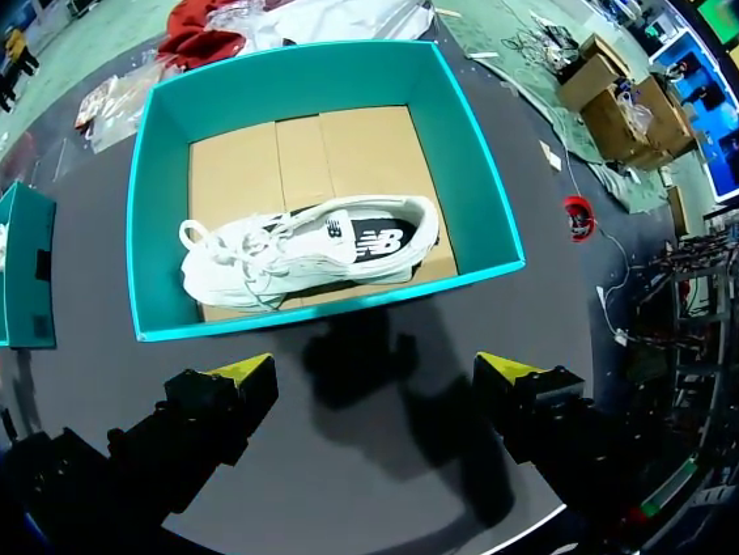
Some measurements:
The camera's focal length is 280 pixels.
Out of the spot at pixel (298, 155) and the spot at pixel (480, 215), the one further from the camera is the spot at pixel (298, 155).
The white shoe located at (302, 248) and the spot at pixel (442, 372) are 24.9 centimetres apart.
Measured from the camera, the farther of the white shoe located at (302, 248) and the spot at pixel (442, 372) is the spot at pixel (442, 372).
